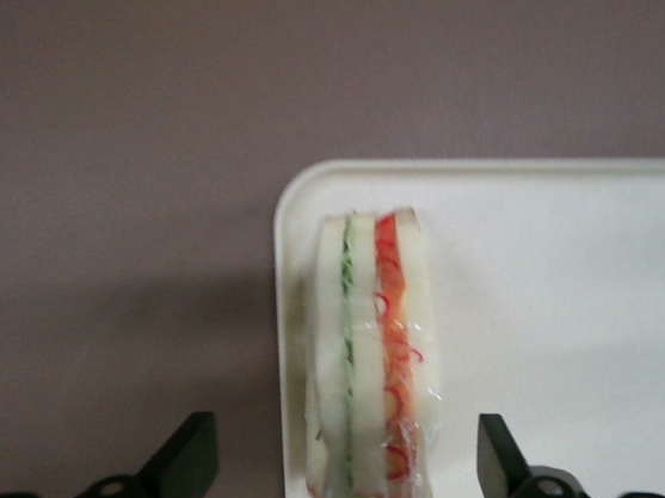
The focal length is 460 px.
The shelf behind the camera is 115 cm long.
How far forward must the end effector still travel before its fingertips come level with the sandwich located at (371, 386)? Answer: About 1.4 cm.
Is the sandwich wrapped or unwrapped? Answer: It is wrapped in clear plastic.
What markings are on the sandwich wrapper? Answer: Small red curved marks
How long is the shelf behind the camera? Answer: The shelf is 115 cm long.
how far is the tray located at (597, 305) away from the gripper tips Answer: About 16.2 cm.
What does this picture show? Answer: A robot gripper is over a packaged sandwich on a white tray, which sits on a brownish-grey surface.
